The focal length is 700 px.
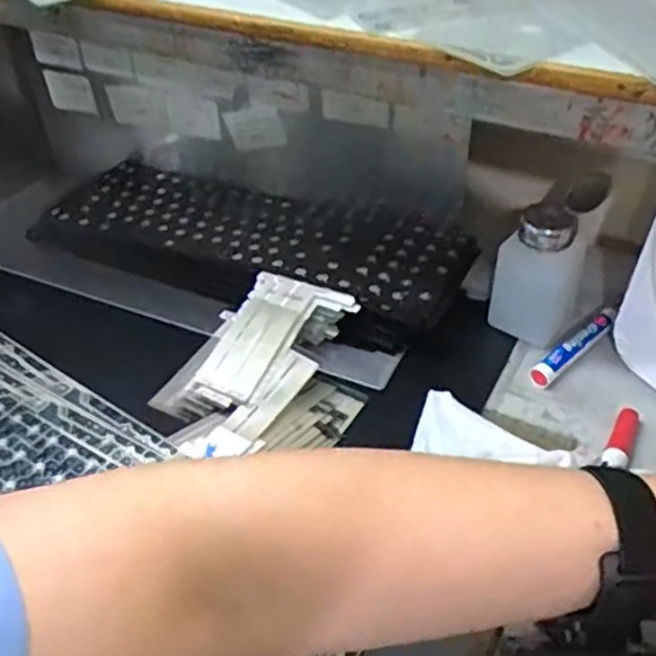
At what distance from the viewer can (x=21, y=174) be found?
699mm

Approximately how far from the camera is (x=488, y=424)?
49.5cm

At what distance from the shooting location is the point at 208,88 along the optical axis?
2.044 feet

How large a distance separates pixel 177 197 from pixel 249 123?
96 mm

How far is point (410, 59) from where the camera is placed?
375 mm

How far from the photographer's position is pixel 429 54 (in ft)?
1.198

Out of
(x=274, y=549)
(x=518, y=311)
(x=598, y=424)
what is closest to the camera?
(x=274, y=549)

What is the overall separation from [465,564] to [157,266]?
422 mm

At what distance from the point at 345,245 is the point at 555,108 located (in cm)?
26.6

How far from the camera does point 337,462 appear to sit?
11.24 inches

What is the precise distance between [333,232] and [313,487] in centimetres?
37.9

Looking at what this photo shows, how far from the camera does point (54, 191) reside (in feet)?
2.223

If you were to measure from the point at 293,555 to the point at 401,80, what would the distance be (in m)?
0.263

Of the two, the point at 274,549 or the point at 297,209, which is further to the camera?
the point at 297,209

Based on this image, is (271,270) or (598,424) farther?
(271,270)

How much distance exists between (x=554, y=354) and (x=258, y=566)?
335mm

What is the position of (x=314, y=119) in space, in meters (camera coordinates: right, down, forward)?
(-0.012, -0.188, 0.630)

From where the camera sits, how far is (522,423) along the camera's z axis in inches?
19.64

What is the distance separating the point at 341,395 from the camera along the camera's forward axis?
0.511m

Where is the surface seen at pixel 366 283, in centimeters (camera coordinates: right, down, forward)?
(3.0, -3.5, 54.7)

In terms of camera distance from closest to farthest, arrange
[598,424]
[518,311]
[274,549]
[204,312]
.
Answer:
[274,549]
[598,424]
[518,311]
[204,312]

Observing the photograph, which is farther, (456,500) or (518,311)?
(518,311)

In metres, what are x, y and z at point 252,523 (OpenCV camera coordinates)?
(-0.028, 0.072, 0.258)
